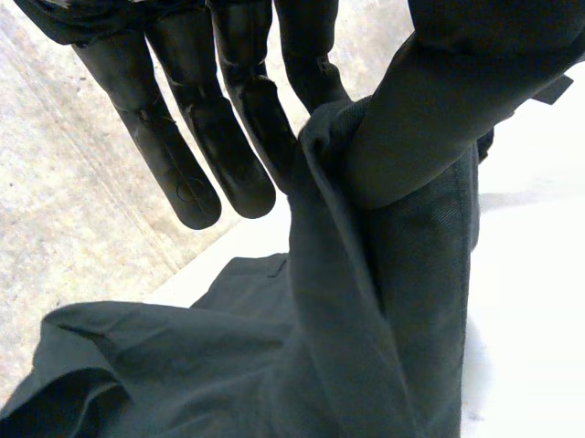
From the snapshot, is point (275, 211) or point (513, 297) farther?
point (275, 211)

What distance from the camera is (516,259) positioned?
32.4cm

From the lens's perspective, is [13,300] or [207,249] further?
[207,249]

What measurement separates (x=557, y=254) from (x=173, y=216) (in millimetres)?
691

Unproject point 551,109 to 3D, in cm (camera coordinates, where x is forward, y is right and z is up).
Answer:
(52.3, 38.0, 16.7)

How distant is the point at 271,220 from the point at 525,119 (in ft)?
1.571

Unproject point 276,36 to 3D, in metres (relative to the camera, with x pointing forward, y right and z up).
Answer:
(0.942, -0.045, 0.492)

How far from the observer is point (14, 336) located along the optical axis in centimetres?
62.7

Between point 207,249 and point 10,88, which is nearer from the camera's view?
point 10,88

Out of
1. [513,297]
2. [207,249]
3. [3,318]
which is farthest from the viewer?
[207,249]

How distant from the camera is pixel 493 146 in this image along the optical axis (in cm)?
52.0

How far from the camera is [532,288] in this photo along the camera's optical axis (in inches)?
11.57

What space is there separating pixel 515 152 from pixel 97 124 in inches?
28.62

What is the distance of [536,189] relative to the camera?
1.276 feet

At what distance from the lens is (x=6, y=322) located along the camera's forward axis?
2.038 ft

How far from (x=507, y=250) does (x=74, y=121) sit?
0.743 metres

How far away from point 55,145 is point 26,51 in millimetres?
169

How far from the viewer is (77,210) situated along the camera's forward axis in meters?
0.683

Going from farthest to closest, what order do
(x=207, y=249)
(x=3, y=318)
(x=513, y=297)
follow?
(x=207, y=249) > (x=3, y=318) > (x=513, y=297)

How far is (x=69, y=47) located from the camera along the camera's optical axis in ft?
2.226

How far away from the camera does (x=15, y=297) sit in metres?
0.627

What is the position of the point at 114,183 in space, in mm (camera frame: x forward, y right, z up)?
(721, -361, 77)

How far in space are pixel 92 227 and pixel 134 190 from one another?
11.0cm
